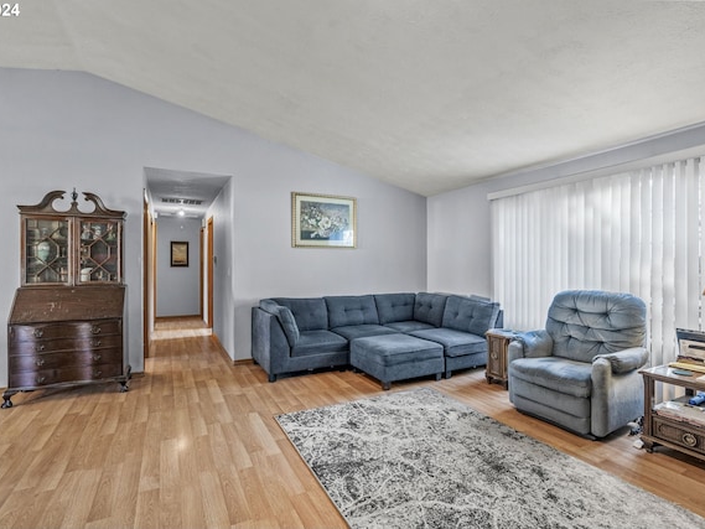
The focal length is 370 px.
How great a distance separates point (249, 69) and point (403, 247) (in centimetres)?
331

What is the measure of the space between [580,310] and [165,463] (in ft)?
11.1

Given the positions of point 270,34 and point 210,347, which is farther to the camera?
point 210,347

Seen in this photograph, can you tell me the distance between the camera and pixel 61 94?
3.86m

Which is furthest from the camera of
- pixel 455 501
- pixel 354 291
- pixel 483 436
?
pixel 354 291

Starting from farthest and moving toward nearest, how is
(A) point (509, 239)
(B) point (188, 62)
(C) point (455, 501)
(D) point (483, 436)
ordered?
(A) point (509, 239) > (B) point (188, 62) > (D) point (483, 436) > (C) point (455, 501)

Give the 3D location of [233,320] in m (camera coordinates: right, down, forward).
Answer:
(-1.45, 0.68, 4.54)

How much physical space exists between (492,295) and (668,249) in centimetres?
196

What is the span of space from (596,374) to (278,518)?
2.22 metres

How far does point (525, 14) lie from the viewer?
6.50ft

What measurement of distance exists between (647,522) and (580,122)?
265cm

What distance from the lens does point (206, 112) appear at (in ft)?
14.2

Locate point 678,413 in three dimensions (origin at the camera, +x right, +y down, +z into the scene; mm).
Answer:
(2075, 946, 2308)

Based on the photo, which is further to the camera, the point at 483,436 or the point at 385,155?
the point at 385,155

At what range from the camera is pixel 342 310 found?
4843 millimetres

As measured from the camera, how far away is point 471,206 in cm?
496

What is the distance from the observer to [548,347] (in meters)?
3.30

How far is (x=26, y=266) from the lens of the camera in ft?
11.7

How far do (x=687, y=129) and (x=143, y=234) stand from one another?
521cm

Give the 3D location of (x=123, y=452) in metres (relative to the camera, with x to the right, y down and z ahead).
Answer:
(-1.49, 1.23, 2.44)

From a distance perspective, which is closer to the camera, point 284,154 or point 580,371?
point 580,371

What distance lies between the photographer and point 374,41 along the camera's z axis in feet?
8.10

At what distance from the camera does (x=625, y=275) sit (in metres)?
3.20
